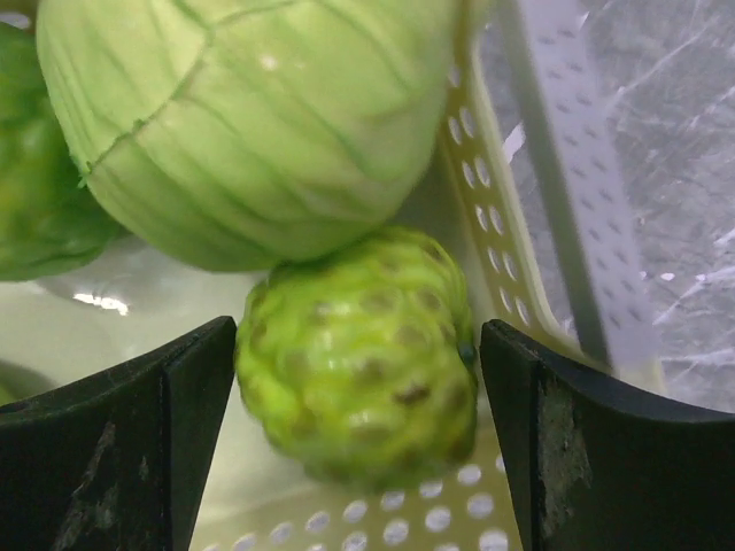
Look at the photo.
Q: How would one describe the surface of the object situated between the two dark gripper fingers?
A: It is bumpy and light green, with darker brownish-green spots.
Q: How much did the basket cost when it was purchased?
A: The purchase price of the basket cannot be determined from the photo.
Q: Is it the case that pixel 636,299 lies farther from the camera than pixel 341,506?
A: No.
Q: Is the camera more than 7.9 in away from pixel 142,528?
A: No.
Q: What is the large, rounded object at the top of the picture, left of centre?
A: A green cabbage
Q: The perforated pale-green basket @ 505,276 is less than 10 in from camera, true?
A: Yes.
